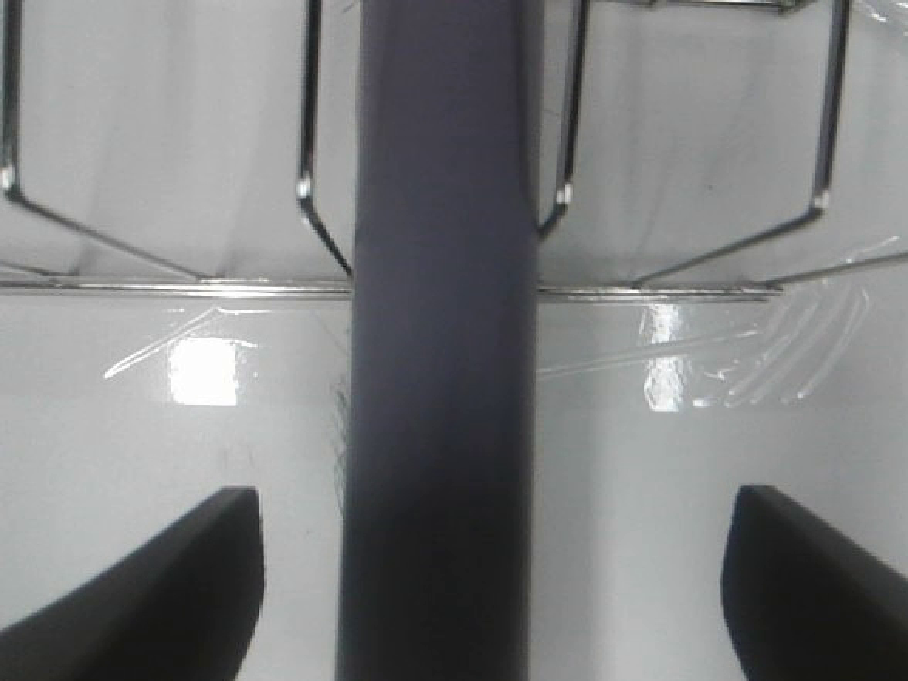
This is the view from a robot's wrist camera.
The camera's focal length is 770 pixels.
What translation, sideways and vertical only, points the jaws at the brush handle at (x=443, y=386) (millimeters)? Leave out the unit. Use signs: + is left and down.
7, -30
